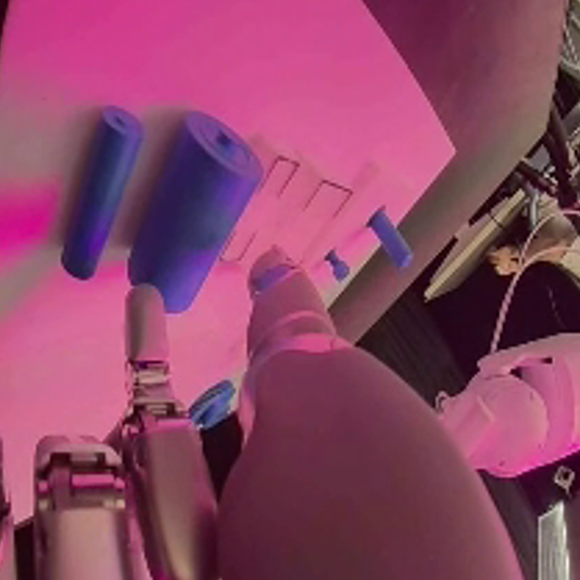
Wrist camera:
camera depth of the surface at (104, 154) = 10 cm
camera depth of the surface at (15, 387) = 15 cm
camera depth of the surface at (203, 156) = 11 cm
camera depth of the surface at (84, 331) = 16 cm
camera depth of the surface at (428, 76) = 23 cm
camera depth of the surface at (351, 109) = 20 cm
